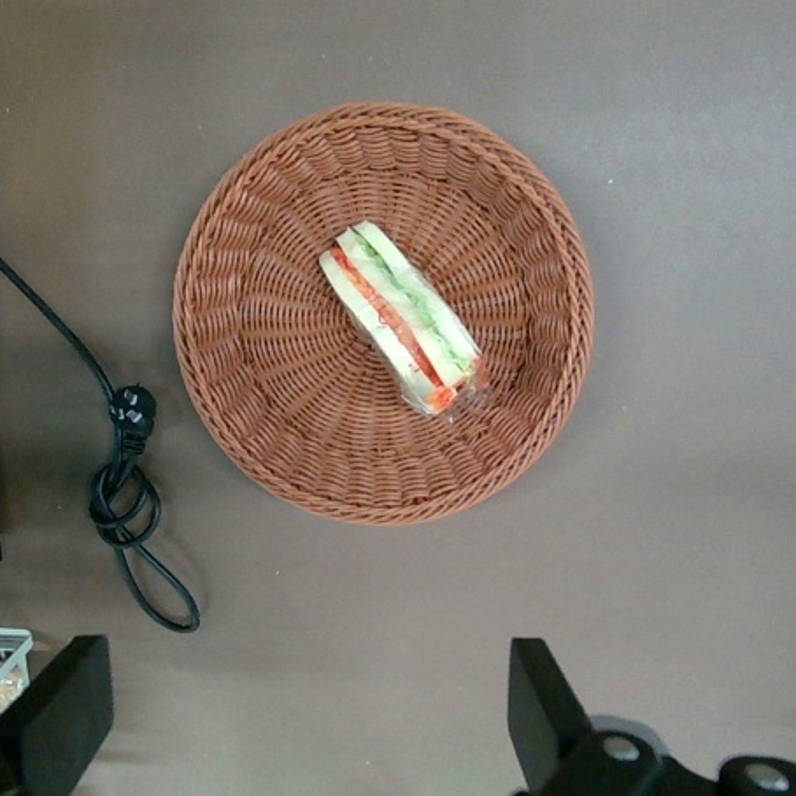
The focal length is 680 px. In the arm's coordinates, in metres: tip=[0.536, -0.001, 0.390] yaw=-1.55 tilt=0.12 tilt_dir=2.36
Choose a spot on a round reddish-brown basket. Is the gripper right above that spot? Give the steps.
Round reddish-brown basket: pixel (293, 393)
Going straight down, the gripper lands at: (389, 378)
Error right in the image ≈ -0.075 m
Error up in the image ≈ -0.013 m
Image right, in the arm's axes = (cos(yaw), sin(yaw)) = (cos(-1.55), sin(-1.55)) = (0.021, -1.000)
Image up, in the arm's axes = (-sin(yaw), cos(yaw)) = (1.000, 0.021)
Move = error right × image right + error up × image up = -0.075 × (0.021, -1.000) + (-0.013) × (1.000, 0.021) = (-0.015, 0.075) m
Goal = tip + move = (0.536, -0.001) + (-0.015, 0.075) = (0.521, 0.074) m
Distance to move = √((-0.015)² + 0.075²) = 0.076 m
Lined up (within 0.02 m)? 0.076 ≥ 0.02, so no
